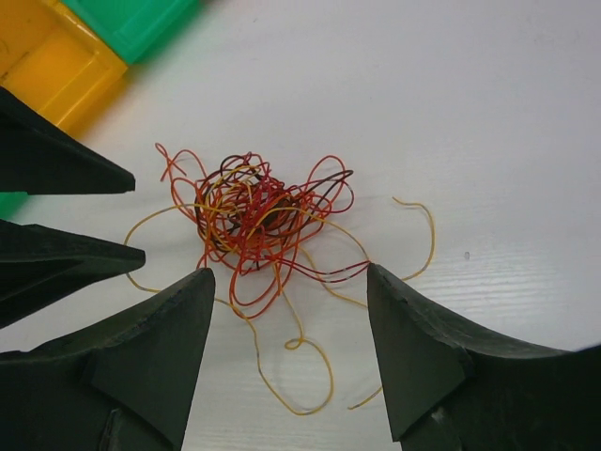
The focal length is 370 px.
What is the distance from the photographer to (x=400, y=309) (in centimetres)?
9.9

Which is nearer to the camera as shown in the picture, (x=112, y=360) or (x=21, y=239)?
(x=112, y=360)

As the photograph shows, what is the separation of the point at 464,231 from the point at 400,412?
0.202 metres

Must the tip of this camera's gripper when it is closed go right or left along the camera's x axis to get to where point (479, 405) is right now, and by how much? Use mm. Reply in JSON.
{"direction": "right", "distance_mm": 33}

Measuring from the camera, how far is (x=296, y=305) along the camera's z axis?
28.5cm

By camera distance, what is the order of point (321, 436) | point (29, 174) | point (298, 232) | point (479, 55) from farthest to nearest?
1. point (479, 55)
2. point (298, 232)
3. point (321, 436)
4. point (29, 174)

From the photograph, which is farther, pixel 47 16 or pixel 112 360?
pixel 47 16

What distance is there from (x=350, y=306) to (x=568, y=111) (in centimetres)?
22.6

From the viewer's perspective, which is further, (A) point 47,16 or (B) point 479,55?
(A) point 47,16

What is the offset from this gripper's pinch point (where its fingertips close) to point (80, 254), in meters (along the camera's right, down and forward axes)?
(-0.094, -0.008, 0.015)

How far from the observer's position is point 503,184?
10.95 inches

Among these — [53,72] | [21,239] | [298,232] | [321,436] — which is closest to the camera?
[21,239]

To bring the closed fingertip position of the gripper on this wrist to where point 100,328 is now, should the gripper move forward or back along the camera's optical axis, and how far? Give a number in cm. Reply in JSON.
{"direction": "back", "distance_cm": 6.3}

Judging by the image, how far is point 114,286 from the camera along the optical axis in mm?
326

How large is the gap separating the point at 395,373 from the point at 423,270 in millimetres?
179

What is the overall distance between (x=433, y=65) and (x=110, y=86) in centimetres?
31.2

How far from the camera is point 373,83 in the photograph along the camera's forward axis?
33.0 cm

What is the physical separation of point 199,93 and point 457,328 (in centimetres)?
35.7

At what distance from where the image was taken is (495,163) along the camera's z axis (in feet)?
0.934

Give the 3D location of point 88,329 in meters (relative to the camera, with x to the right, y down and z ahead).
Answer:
(-0.050, 0.024, 0.087)

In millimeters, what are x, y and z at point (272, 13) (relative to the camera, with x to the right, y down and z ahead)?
(-31, -224, 383)

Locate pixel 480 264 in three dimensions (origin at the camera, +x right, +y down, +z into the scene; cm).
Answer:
(12.8, 2.6, 26.5)

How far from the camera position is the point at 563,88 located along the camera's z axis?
0.290m

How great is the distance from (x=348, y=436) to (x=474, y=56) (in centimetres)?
31.8

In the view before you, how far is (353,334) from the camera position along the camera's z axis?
10.61 inches

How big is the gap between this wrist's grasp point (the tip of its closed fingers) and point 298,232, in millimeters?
147

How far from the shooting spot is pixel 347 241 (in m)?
0.291
